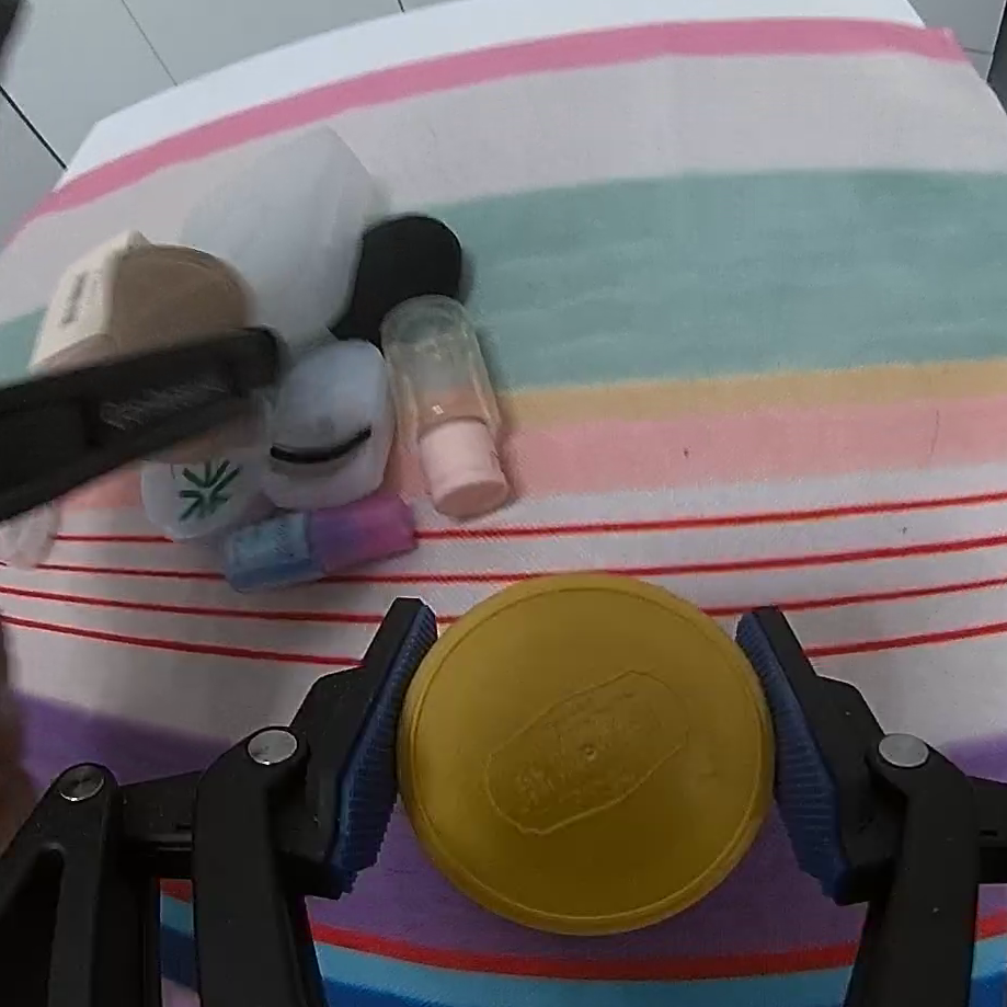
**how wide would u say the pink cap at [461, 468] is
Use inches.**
0.8 inches

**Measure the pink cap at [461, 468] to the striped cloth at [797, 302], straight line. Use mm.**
114 millimetres

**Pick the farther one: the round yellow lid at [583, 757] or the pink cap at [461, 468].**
the pink cap

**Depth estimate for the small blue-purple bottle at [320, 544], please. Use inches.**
6.9 inches

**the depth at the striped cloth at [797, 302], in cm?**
20.1 centimetres

